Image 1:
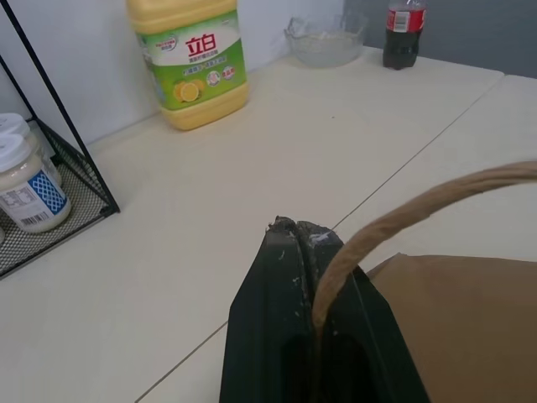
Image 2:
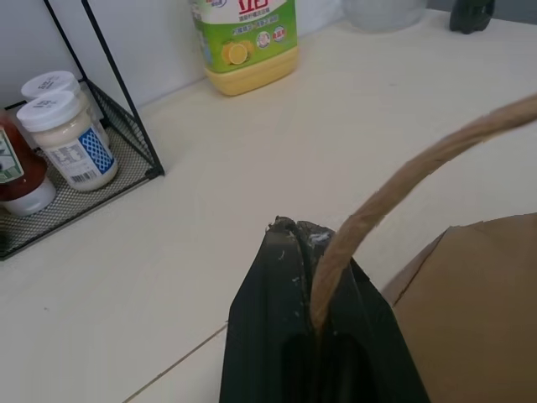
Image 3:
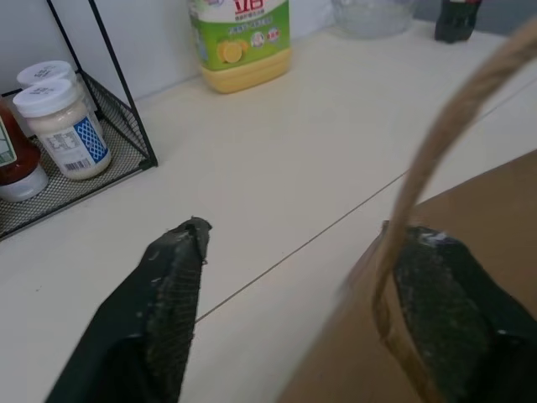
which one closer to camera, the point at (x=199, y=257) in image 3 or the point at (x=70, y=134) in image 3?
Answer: Pretty sure it's the point at (x=199, y=257) in image 3.
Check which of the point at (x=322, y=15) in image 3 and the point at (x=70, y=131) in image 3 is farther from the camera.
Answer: The point at (x=322, y=15) in image 3, I'd say.
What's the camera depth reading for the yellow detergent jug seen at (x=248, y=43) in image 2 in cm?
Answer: Approximately 43.8cm.
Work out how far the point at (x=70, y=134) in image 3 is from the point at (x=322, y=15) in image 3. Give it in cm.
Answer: Roughly 53.3cm.
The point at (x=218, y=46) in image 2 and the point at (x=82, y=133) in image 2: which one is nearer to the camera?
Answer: That would be the point at (x=82, y=133) in image 2.
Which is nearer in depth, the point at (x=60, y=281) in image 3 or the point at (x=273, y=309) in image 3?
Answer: That's the point at (x=273, y=309) in image 3.
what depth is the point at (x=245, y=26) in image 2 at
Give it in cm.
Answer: The point at (x=245, y=26) in image 2 sits about 42.3cm away.
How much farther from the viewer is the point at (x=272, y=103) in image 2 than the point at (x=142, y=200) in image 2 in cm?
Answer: Just about 10.3cm.
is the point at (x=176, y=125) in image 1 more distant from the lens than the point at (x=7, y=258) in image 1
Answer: Yep
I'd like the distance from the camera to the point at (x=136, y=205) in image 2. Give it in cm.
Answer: Roughly 35.1cm from the viewpoint.
